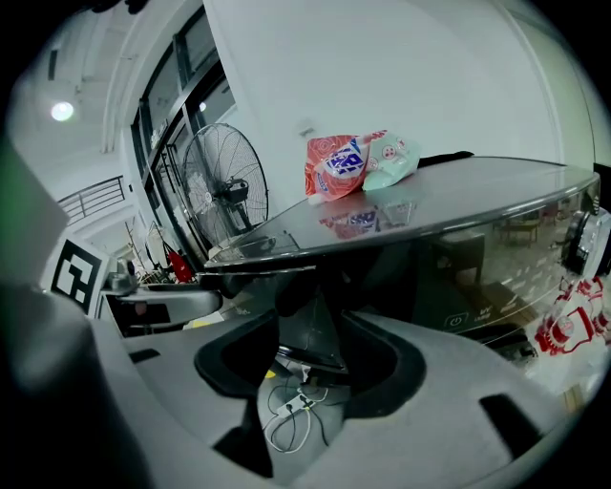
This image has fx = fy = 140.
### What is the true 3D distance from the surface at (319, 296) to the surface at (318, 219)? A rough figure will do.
8 cm.

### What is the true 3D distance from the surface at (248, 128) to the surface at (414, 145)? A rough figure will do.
102 cm.

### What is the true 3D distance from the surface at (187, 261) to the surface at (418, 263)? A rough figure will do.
327 cm.

